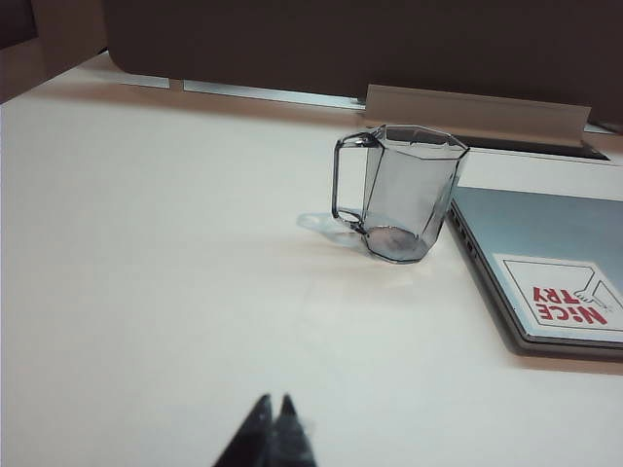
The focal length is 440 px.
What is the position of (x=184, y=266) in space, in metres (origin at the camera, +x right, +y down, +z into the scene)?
(-0.110, 0.026, 0.360)

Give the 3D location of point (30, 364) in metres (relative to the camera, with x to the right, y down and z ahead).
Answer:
(-0.174, 0.078, 0.268)

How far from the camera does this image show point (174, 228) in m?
0.405

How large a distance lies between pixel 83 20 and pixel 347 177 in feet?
5.057

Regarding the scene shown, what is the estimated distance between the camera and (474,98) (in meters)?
0.716

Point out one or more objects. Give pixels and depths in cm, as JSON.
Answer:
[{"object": "white-and-red sticker", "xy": [565, 305], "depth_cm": 33.2}]

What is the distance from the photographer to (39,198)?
426mm

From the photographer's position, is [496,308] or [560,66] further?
[560,66]

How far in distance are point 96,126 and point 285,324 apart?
0.440m

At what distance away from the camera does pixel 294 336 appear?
0.306 m

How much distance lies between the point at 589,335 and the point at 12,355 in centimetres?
37.5

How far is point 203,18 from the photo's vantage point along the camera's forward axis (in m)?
0.686

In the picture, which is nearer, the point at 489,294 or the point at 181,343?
the point at 181,343

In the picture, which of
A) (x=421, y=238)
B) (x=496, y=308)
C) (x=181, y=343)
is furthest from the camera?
(x=421, y=238)

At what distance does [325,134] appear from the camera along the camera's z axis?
0.655 m

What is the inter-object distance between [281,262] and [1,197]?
0.280m

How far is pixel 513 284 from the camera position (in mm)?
347

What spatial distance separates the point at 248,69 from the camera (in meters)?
0.729
